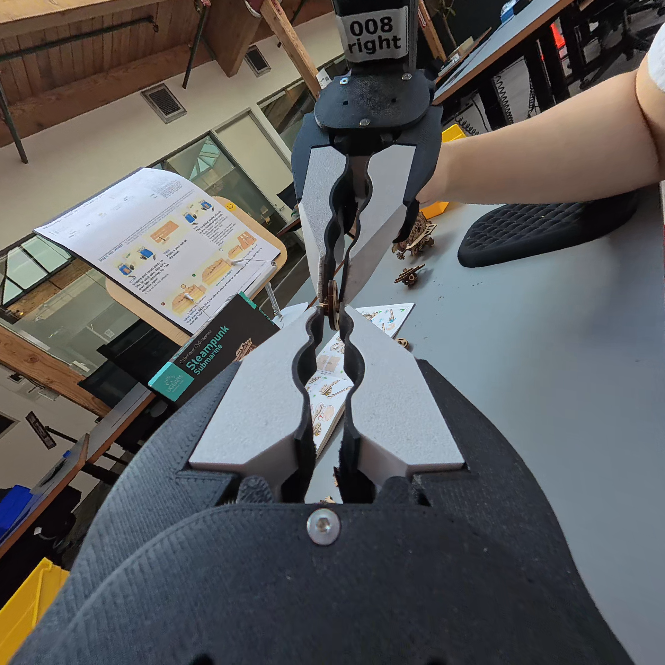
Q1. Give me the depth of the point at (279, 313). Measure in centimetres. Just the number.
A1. 78.0

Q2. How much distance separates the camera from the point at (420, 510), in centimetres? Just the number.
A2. 5.2

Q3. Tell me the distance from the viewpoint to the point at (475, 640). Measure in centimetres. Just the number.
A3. 3.8

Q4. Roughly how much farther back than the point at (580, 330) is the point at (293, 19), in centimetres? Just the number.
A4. 453.2

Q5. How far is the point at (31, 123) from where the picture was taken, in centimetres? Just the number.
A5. 307.9

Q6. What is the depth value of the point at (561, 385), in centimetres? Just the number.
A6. 22.0

